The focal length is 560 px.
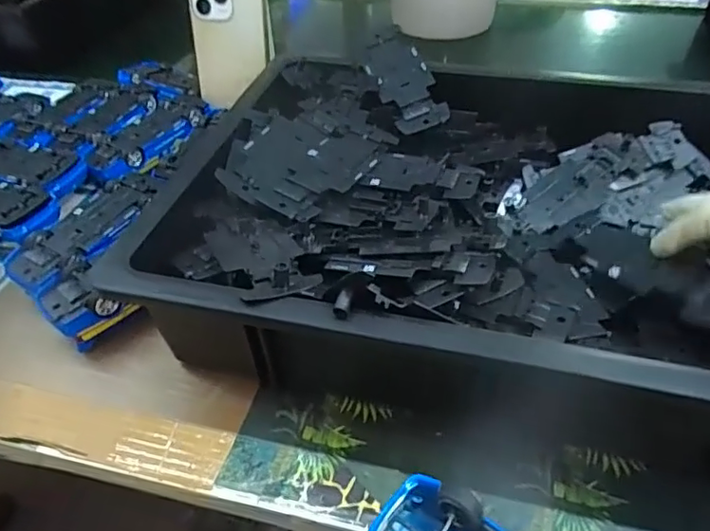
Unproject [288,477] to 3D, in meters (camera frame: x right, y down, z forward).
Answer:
(-0.038, 0.121, 0.317)

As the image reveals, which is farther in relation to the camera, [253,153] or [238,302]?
[253,153]

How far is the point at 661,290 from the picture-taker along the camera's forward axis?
0.359 m

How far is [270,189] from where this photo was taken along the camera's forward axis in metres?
0.372

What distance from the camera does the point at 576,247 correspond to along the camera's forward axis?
396 mm

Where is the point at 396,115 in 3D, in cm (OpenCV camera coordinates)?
(3.4, -12.3, 45.5)

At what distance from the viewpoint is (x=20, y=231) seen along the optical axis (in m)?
0.434

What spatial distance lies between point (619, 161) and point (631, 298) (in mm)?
127

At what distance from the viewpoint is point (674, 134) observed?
1.456 ft

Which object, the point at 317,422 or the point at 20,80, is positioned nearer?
the point at 317,422

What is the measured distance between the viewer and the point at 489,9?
0.786m

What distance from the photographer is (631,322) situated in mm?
364

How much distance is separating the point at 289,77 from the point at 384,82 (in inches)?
3.29

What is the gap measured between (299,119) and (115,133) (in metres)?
0.218

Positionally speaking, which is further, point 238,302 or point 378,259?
point 378,259

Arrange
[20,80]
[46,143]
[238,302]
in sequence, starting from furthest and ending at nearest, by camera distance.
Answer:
1. [20,80]
2. [46,143]
3. [238,302]

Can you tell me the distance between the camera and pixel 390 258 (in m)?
0.325

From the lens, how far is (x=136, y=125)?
0.545 m

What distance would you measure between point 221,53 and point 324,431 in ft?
1.281

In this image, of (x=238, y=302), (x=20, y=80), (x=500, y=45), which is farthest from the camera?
(x=500, y=45)

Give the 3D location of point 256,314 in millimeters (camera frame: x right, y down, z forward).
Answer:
(-51, 25, 289)

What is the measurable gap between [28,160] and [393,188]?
349 mm

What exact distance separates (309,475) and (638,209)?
320mm
